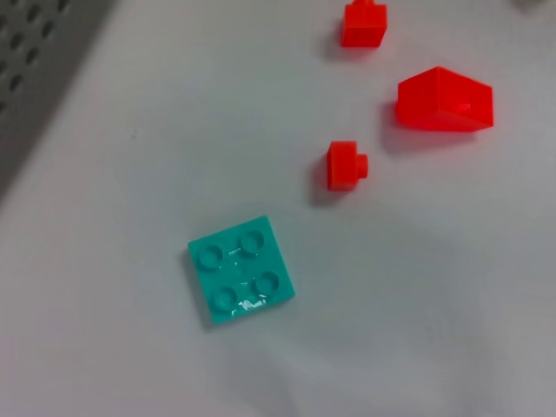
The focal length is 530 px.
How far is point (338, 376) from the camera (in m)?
0.193
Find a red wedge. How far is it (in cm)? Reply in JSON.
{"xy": [445, 99], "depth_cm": 18.5}
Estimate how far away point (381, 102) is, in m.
0.209
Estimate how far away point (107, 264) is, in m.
0.201
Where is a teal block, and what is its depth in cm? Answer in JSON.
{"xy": [241, 280], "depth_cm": 19.2}
